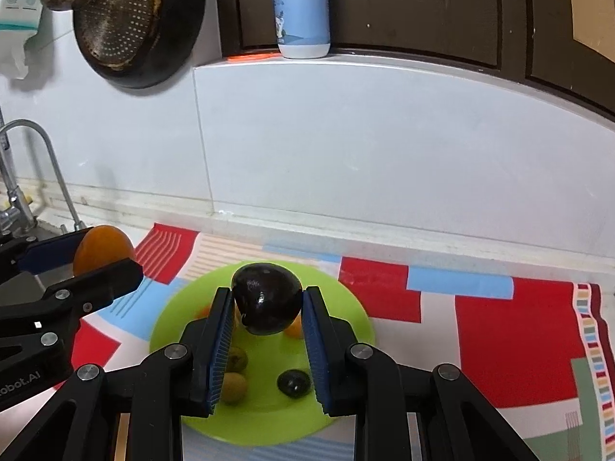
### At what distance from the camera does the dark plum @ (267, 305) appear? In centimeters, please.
10.9 cm.

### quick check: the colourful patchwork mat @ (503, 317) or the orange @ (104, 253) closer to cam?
The orange.

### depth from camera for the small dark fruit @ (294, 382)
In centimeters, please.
21.6 cm.

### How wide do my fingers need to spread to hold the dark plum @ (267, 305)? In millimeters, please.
27 mm.

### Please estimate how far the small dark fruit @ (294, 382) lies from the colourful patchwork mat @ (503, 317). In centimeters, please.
26.3 cm.

